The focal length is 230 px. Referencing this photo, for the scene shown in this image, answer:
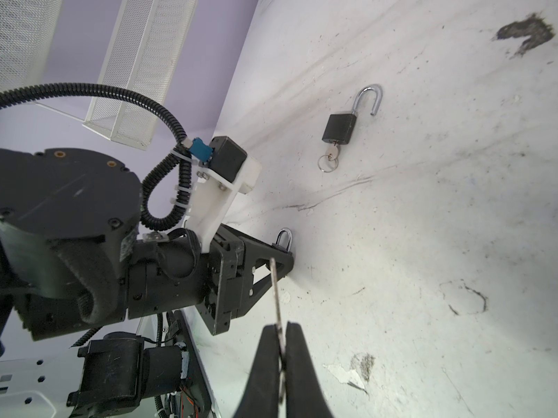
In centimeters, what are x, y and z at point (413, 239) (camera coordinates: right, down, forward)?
(10.1, 2.2, 17.8)

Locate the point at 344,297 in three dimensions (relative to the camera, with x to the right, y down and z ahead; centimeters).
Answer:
(5.8, 7.3, 21.1)

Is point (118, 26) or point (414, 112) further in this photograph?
point (118, 26)

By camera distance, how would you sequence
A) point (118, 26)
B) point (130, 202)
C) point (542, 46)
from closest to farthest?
point (130, 202)
point (542, 46)
point (118, 26)

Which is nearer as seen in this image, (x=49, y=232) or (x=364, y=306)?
(x=49, y=232)

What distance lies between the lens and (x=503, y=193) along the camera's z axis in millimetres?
144

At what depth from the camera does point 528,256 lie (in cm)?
13.1

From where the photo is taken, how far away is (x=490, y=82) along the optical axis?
0.528 feet

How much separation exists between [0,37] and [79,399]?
1.642ft

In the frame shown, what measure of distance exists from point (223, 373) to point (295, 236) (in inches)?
8.04

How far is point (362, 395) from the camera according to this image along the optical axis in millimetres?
182

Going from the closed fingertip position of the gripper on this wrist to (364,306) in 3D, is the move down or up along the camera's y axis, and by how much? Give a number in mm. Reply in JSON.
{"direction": "down", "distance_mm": 27}

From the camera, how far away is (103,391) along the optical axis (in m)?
0.294

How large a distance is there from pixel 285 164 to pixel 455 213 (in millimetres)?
203

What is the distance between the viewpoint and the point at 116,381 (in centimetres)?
30.4

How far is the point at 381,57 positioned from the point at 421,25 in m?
0.039

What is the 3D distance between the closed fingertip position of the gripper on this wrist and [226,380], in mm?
278

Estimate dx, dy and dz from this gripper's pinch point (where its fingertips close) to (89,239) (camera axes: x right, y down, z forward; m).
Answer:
(-0.082, -0.036, 0.008)

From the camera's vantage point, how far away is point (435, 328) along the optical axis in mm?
156

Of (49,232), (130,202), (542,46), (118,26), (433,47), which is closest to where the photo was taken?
(49,232)

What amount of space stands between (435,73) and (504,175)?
0.098 m

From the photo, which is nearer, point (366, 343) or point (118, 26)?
point (366, 343)

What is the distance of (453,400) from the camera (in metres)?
0.142

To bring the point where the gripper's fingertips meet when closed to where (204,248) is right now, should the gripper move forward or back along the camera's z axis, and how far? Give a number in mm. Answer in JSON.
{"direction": "forward", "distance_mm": 103}

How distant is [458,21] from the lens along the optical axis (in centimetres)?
18.6

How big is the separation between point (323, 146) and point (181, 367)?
379mm

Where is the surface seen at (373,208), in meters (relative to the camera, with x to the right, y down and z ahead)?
(0.083, -0.001, 0.208)
